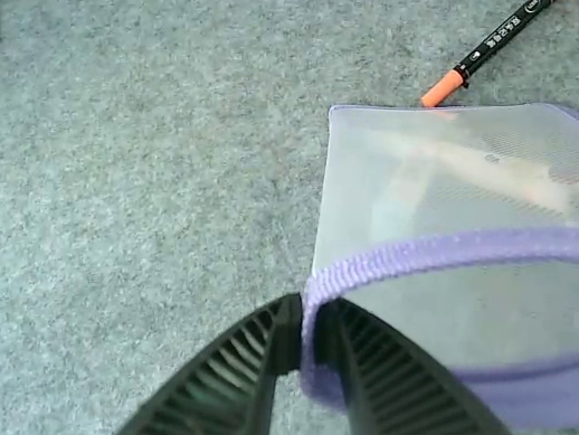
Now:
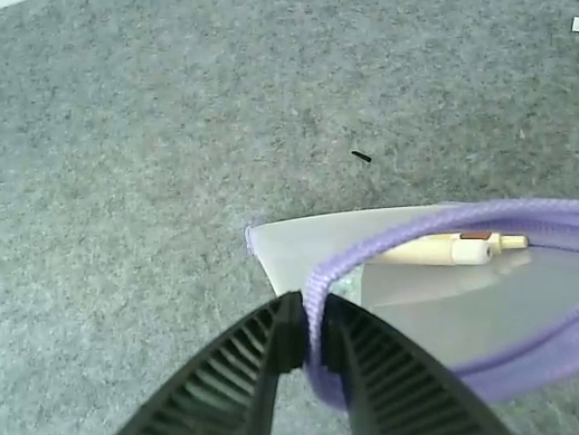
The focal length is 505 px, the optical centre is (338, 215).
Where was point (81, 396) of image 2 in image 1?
[138, 317]
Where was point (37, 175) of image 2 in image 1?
[104, 83]
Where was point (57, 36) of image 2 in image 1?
out of view
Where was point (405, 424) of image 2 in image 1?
on the gripper
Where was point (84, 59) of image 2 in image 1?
out of view
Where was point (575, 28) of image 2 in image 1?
out of view
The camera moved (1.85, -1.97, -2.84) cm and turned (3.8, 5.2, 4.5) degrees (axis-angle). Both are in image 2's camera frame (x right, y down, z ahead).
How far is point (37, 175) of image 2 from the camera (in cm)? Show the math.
Match in image 1: (104, 83)
Lens distortion: small
Corrected for the turn = (104, 83) rotated by (-3.8, -5.2, -4.5) degrees = (41, 134)
Disparity in y = 134 − 175 = -41 px
Pixels from centre = 134 − 215 = -81 px
Depth = (focal length × move down − pixels from centre × move ahead) / disparity = (505 × (-1.97) − (-81) × (-2.84)) / (-41) = (-994.85 − 230.04) / (-41) = -1224.89 / (-41) = 29.9 cm
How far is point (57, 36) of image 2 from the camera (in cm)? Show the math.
Match in image 1: out of view, so can't triangulate
Depth by eye ≈ 30.9 cm
